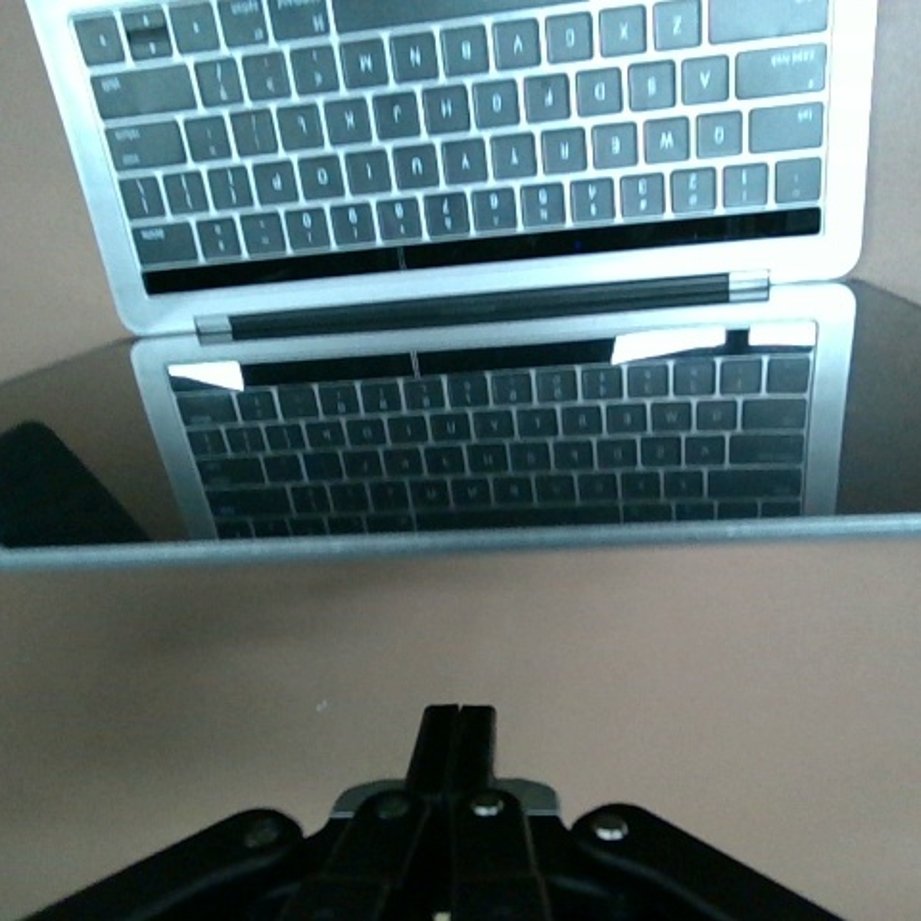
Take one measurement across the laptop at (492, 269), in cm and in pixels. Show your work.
Real span: about 30.0 cm
Edges: (106, 269), (849, 269)
Apparent span = 849 - 106 = 743 px
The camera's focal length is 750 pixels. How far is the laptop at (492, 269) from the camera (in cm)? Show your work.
Distance = focal length * real span / apparent span = 750 * 30.0 / 743 = 30.3 cm
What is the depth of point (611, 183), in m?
0.279
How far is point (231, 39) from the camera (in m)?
0.272
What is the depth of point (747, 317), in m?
0.291
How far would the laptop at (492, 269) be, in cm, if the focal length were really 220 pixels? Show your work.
Distance = focal length * real span / apparent span = 220 * 30.0 / 743 = 8.9 cm
